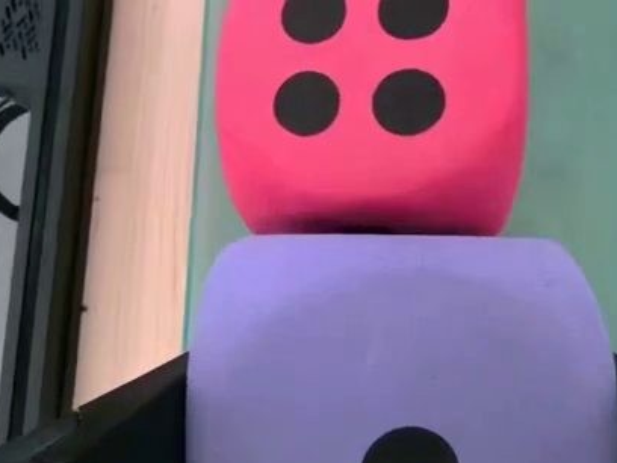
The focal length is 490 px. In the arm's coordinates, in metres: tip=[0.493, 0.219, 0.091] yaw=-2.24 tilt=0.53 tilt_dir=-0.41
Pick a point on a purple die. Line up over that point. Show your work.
Purple die: at (403, 397)
Spot straight below the gripper: (392, 363)
Offset right in the image ≈ 0.004 m
Offset up in the image ≈ -0.005 m
Image right, in the arm's axes = (cos(yaw), sin(yaw)) = (cos(-2.24), sin(-2.24)) = (-0.620, -0.784)
Image up, in the arm's axes = (-sin(yaw), cos(yaw)) = (0.784, -0.620)
Move = offset right · image right + offset up · image up = 0.004 · (-0.620, -0.784) + (-0.005) · (0.784, -0.620) = (-0.006, 0.000) m
Target = tip + move = (0.493, 0.219) + (-0.006, 0.000) = (0.487, 0.219) m
Distance to move = √((-0.006)² + 0.000²) = 0.006 m
Already lined up (within 0.02 m)? 0.006 < 0.02, so yes
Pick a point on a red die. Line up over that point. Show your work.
Red die: at (372, 112)
Spot straight below the gripper: (392, 363)
Offset right in the image ≈ -0.003 m
Offset up in the image ≈ 0.055 m
Image right, in the arm's axes = (cos(yaw), sin(yaw)) = (cos(-2.24), sin(-2.24)) = (-0.620, -0.784)
Image up, in the arm's axes = (-sin(yaw), cos(yaw)) = (0.784, -0.620)
Move = offset right · image right + offset up · image up = -0.003 · (-0.620, -0.784) + 0.055 · (0.784, -0.620) = (0.045, -0.032) m
Target = tip + move = (0.493, 0.219) + (0.045, -0.032) = (0.538, 0.187) m
Distance to move = √(0.045² + (-0.032)²) = 0.055 m
Already lined up (within 0.02 m)? 0.055 ≥ 0.02, so no
